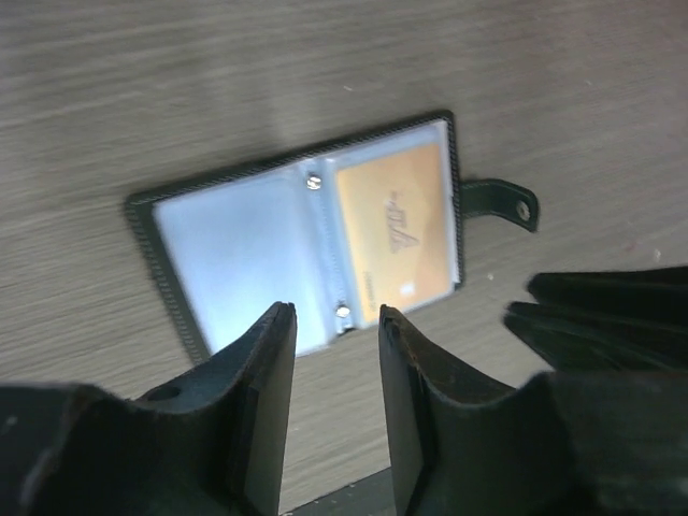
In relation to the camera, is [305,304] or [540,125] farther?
[540,125]

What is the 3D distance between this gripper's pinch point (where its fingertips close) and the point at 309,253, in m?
0.060

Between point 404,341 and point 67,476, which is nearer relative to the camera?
point 67,476

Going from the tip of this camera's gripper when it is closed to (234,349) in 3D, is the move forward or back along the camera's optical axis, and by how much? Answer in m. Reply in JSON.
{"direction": "back", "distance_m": 0.051}

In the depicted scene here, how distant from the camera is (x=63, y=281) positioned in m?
0.174

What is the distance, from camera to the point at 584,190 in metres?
0.265

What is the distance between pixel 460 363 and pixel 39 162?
0.540 ft

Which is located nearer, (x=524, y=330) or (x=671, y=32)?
(x=524, y=330)

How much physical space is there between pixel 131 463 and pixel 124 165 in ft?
0.512

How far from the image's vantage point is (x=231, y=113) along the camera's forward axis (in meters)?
0.174

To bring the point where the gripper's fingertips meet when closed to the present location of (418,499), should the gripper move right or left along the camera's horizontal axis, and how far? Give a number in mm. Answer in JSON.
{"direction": "right", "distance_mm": 17}

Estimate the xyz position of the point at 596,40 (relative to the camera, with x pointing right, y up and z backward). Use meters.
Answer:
(0.136, 0.119, -0.226)

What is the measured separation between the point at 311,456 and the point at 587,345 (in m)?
0.185

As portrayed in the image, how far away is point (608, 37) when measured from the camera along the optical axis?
228 mm

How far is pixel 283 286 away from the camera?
20.5cm

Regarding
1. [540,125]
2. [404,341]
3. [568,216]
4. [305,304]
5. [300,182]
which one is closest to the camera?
[404,341]

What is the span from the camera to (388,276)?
0.223m

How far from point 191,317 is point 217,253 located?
0.116ft

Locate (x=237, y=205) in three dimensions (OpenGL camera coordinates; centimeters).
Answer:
(-4.6, 2.3, -18.1)

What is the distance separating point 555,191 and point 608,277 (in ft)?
0.371

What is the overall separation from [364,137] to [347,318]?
94 millimetres

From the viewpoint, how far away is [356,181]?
19.6 cm

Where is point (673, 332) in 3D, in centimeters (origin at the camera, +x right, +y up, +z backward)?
(10.3, -2.3, -13.1)

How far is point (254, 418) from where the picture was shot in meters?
0.073

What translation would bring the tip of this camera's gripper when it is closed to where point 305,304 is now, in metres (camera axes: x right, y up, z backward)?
(-0.016, -0.004, -0.064)

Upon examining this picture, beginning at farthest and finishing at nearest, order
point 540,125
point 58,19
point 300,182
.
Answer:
point 540,125, point 300,182, point 58,19

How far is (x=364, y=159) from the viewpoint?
0.635 feet
